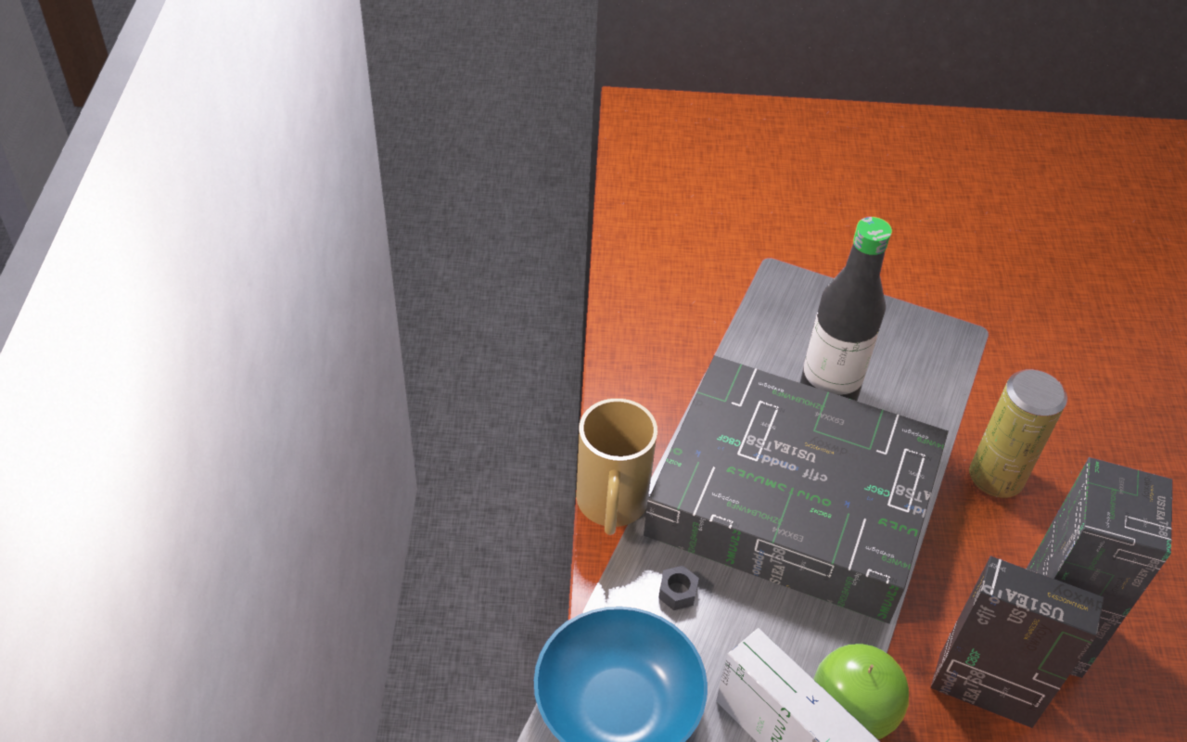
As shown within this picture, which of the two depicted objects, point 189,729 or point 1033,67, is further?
point 1033,67

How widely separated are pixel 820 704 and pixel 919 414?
1.306 ft

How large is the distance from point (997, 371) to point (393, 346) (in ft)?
3.197

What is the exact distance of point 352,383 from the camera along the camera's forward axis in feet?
5.362

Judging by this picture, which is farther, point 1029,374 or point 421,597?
point 421,597

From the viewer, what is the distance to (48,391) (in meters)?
0.719

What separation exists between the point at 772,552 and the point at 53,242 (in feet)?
2.108

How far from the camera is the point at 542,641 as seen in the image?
2125 millimetres

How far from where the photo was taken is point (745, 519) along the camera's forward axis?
1.099 meters

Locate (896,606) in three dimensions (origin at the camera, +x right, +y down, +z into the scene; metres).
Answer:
(0.260, 0.202, 1.082)

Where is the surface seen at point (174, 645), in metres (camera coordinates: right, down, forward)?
(-0.323, 0.212, 0.971)

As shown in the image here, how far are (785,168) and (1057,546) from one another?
64.1 cm

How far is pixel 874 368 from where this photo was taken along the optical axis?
1.300m

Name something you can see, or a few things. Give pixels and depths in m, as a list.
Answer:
- box (797, 487): 1.124 m
- can (1017, 432): 1.124 m

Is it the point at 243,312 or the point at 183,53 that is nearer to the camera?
the point at 183,53

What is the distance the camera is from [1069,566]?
38.42 inches

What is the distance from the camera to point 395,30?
127.92 inches

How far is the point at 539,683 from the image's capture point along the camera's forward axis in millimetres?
1020
